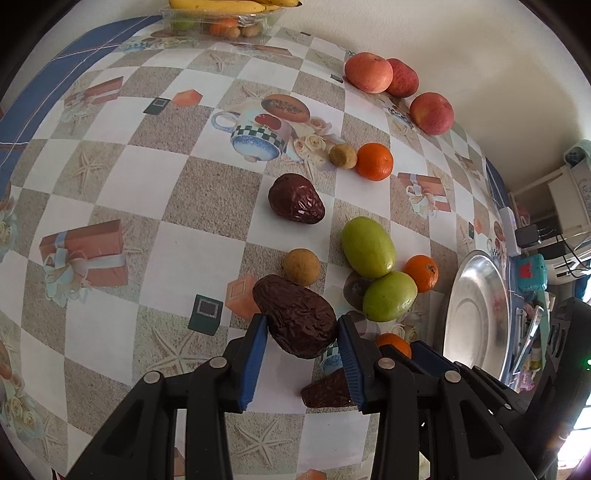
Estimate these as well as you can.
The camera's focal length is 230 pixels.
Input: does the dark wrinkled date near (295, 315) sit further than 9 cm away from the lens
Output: Yep
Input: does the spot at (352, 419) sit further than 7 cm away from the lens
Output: Yep
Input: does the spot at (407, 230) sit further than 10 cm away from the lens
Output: Yep
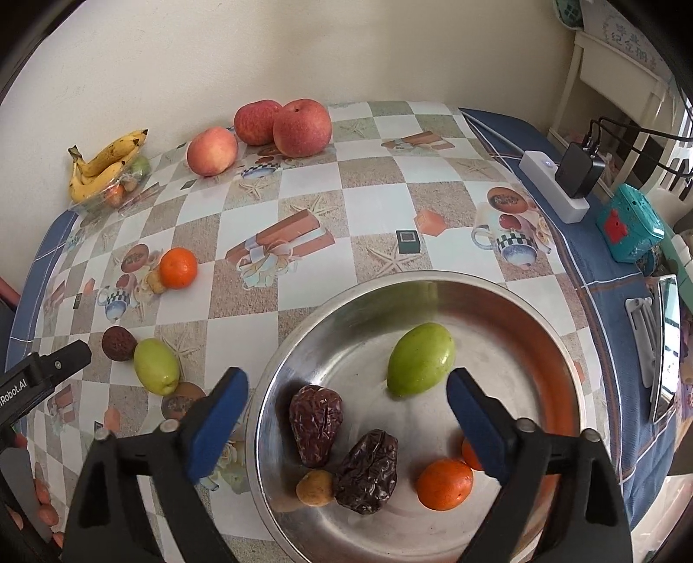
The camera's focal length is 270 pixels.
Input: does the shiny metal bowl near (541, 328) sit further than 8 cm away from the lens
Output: Yep
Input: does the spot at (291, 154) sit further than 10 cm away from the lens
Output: Yep
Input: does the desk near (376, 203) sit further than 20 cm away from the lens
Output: Yep
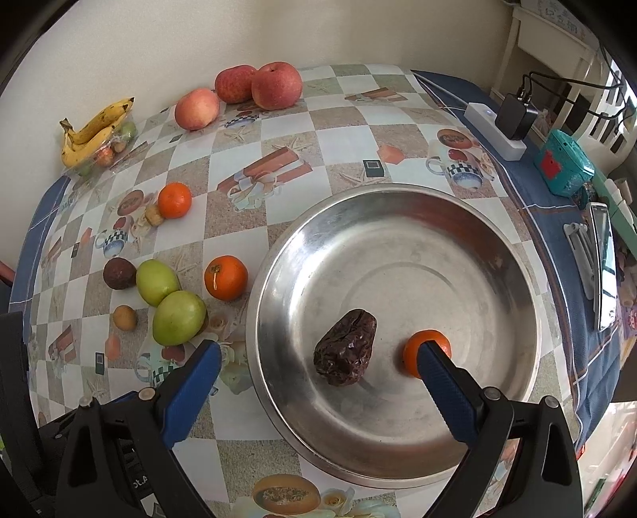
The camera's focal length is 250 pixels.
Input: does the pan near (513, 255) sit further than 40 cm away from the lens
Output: Nope
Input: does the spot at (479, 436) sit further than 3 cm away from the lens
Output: Yep
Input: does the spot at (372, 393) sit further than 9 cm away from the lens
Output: Yep
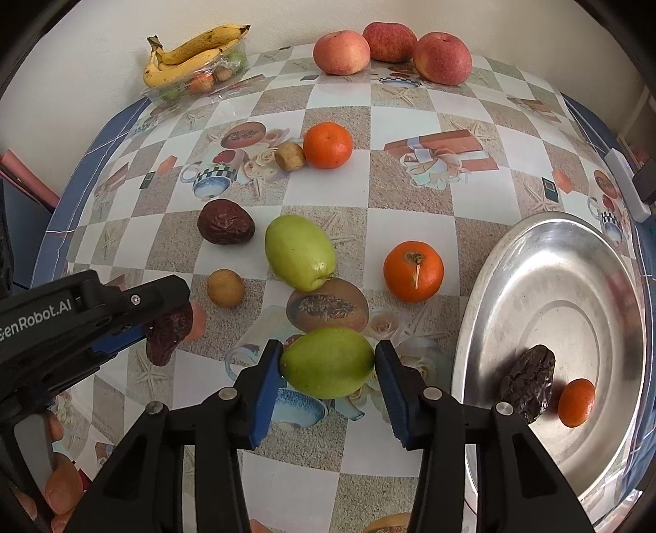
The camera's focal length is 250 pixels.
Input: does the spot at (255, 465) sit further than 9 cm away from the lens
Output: Yep
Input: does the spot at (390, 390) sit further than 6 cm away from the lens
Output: Yep
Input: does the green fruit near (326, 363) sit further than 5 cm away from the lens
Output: Yep
